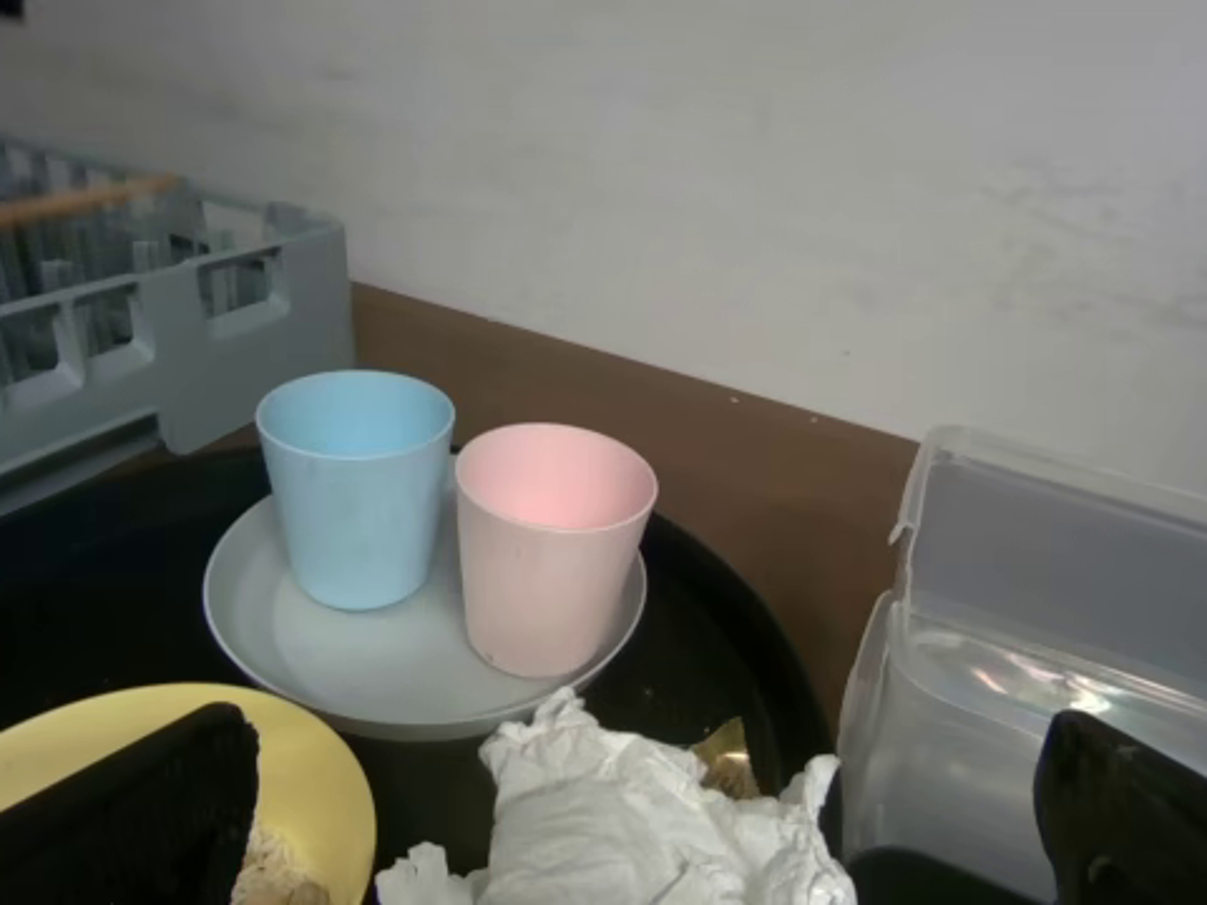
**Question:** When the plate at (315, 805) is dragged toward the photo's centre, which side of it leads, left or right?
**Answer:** Right

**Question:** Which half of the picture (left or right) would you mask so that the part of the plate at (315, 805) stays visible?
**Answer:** Right

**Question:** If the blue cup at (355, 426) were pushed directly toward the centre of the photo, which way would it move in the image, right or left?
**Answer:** Right

